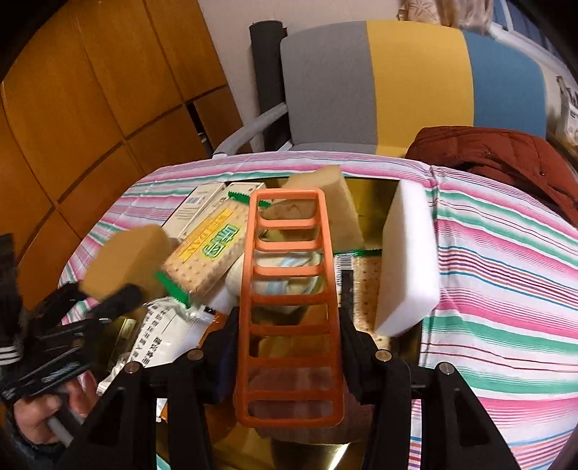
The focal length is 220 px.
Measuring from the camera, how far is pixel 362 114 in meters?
0.67

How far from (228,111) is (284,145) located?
519 mm

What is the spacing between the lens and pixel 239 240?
15.6 centimetres

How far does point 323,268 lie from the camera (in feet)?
0.39

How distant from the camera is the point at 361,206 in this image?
0.700 feet

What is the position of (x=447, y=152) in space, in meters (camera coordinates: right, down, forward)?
(0.321, -0.203, 0.324)

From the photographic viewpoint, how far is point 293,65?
655 millimetres

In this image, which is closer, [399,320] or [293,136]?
[399,320]

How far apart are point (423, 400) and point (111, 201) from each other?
3.189 ft

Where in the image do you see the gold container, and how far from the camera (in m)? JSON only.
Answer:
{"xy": [372, 203], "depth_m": 0.205}

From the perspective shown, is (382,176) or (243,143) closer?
(382,176)

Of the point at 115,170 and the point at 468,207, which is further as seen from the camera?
the point at 115,170

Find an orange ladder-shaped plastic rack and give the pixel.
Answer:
(289, 307)

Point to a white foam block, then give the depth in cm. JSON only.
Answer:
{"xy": [408, 260], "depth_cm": 9.8}

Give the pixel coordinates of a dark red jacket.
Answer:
(506, 162)

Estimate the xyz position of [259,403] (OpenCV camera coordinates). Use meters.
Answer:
(-0.013, 0.071, 0.087)

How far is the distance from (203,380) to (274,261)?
0.269ft

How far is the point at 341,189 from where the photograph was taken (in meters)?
0.14

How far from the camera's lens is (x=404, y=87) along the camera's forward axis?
524mm

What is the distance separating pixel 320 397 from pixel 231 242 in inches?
4.55

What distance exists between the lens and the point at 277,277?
0.396ft

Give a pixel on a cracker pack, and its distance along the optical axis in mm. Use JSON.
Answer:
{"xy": [206, 253], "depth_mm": 153}
